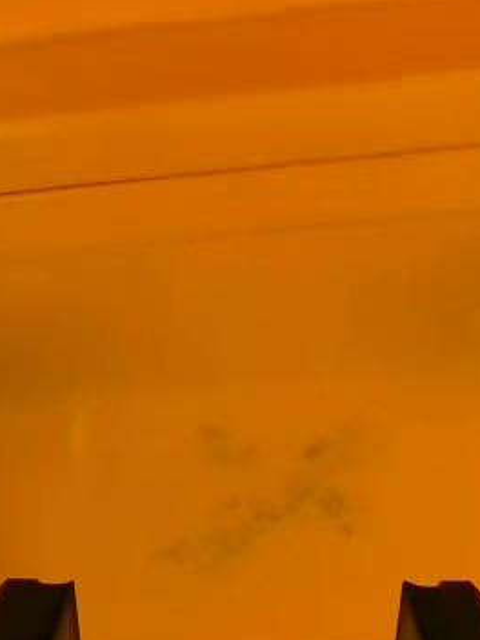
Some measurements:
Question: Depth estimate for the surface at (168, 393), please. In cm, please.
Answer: 25.1

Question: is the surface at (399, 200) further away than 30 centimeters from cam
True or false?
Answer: false

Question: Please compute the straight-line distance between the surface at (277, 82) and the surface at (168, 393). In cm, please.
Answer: 13.7

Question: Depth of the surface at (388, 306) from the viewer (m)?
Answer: 0.233

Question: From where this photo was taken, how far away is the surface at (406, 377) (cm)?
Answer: 24.8

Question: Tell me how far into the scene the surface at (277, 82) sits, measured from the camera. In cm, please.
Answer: 13.9

